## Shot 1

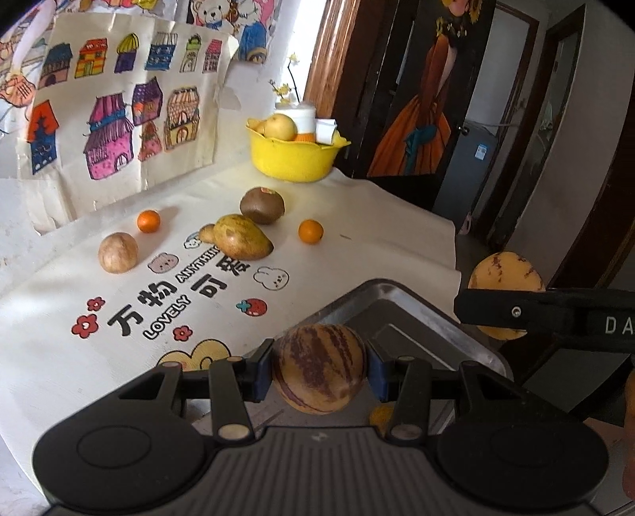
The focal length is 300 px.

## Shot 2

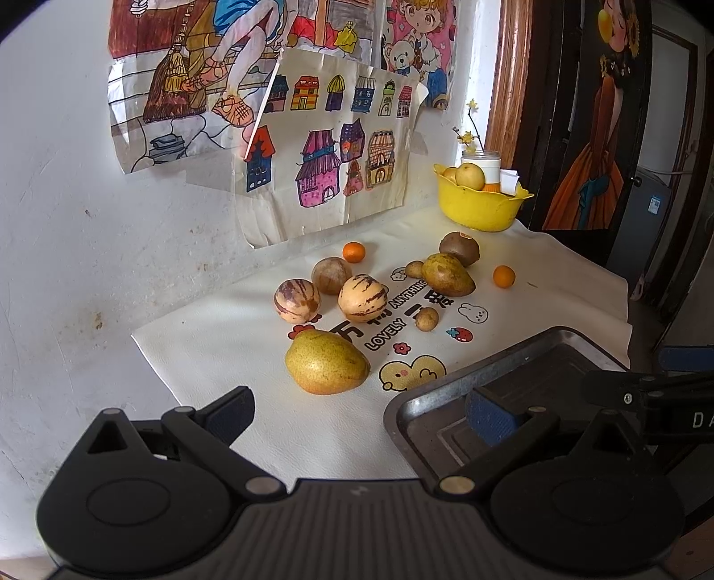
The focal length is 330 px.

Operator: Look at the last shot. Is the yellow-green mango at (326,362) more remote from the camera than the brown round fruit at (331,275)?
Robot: No
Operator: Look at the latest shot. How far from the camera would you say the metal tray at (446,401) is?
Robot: Roughly 29.1 cm
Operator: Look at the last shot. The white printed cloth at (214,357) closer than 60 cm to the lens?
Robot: Yes
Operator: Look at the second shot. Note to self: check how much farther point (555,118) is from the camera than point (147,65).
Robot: Roughly 51.9 cm
